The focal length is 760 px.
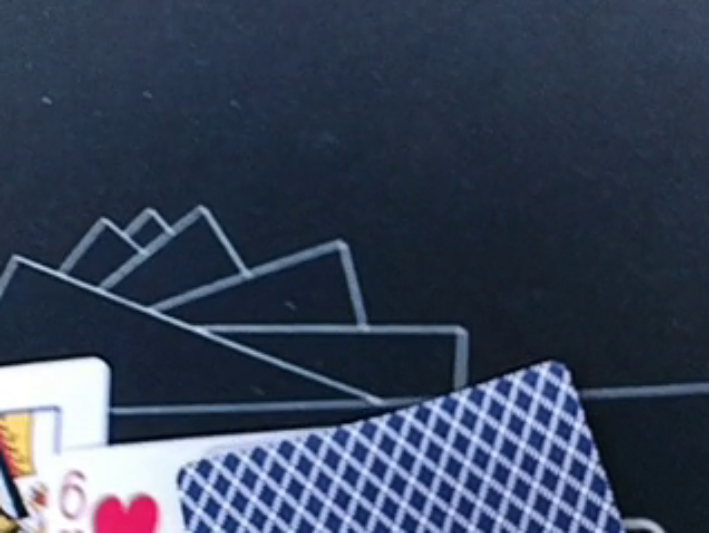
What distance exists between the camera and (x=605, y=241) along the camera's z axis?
11.9cm

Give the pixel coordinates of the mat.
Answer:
[634,114]

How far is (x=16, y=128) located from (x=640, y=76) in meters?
0.135

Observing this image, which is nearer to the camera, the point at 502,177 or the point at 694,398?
the point at 694,398

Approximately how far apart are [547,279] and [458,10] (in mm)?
64

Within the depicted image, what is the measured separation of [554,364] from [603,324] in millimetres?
11

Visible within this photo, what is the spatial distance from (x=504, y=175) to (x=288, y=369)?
4.9cm

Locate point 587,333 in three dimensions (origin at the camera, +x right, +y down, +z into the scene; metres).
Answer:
(0.036, 0.010, 0.113)

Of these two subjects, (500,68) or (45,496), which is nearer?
(45,496)

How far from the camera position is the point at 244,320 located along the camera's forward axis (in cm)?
12.7

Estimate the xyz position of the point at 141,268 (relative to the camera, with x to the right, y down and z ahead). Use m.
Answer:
(-0.039, 0.000, 0.136)

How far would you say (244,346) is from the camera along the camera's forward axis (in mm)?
124

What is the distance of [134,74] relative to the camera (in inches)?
6.33

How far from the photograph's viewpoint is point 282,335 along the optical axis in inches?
4.88

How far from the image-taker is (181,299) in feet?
0.431

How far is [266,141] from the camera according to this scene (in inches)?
5.64

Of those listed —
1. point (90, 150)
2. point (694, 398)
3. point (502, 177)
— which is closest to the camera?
point (694, 398)

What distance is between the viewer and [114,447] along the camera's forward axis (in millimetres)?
121
